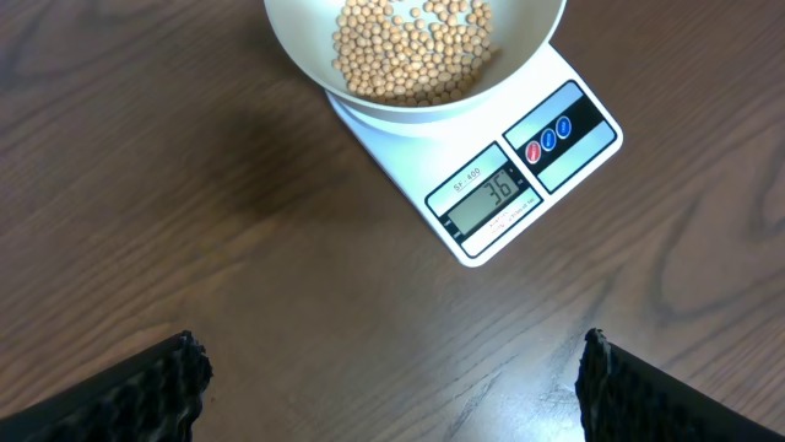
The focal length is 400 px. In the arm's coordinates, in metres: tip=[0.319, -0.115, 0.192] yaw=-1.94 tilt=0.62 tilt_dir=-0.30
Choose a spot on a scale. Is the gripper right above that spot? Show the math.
Scale: pixel (483, 166)
Going straight down, the gripper lands at: (407, 310)
Gap right in the image ≈ 0.055 m
Gap up in the image ≈ 0.103 m
Image right, in the arm's axes = (cos(yaw), sin(yaw)) = (cos(-1.94), sin(-1.94)) = (-0.361, -0.933)
Image up, in the arm's axes = (-sin(yaw), cos(yaw)) = (0.933, -0.361)
Move = gap right × image right + gap up × image up = 0.055 × (-0.361, -0.933) + 0.103 × (0.933, -0.361) = (0.076, -0.088) m
Target = tip + move = (0.319, -0.115) + (0.076, -0.088) = (0.395, -0.203) m
Distance to move = √(0.076² + (-0.088)²) = 0.116 m
Lined up (within 0.02 m)? 0.116 ≥ 0.02, so no
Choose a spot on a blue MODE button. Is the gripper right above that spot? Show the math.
Blue MODE button: pixel (562, 123)
Going straight down, the gripper lands at: (407, 310)
Gap right in the image ≈ 0.113 m
Gap up in the image ≈ 0.136 m
Image right, in the arm's axes = (cos(yaw), sin(yaw)) = (cos(-1.94), sin(-1.94)) = (-0.361, -0.933)
Image up, in the arm's axes = (-sin(yaw), cos(yaw)) = (0.933, -0.361)
Move = gap right × image right + gap up × image up = 0.113 × (-0.361, -0.933) + 0.136 × (0.933, -0.361) = (0.086, -0.155) m
Target = tip + move = (0.319, -0.115) + (0.086, -0.155) = (0.405, -0.270) m
Distance to move = √(0.086² + (-0.155)²) = 0.177 m
Lined up (within 0.02 m)? 0.177 ≥ 0.02, so no
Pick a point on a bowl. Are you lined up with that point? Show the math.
Bowl: pixel (524, 20)
Going straight down, the gripper lands at: (407, 310)
Gap right in the image ≈ 0.071 m
Gap up in the image ≈ 0.177 m
Image right, in the arm's axes = (cos(yaw), sin(yaw)) = (cos(-1.94), sin(-1.94)) = (-0.361, -0.933)
Image up, in the arm's axes = (-sin(yaw), cos(yaw)) = (0.933, -0.361)
Move = gap right × image right + gap up × image up = 0.071 × (-0.361, -0.933) + 0.177 × (0.933, -0.361) = (0.140, -0.130) m
Target = tip + move = (0.319, -0.115) + (0.140, -0.130) = (0.459, -0.245) m
Distance to move = √(0.140² + (-0.130)²) = 0.191 m
Lined up (within 0.02 m)? 0.191 ≥ 0.02, so no
